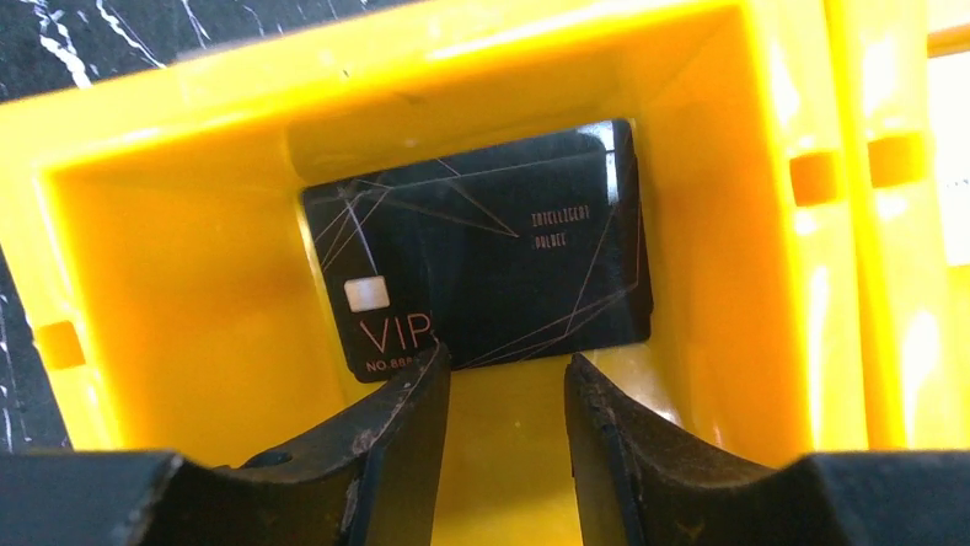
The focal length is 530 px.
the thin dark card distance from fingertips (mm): 34
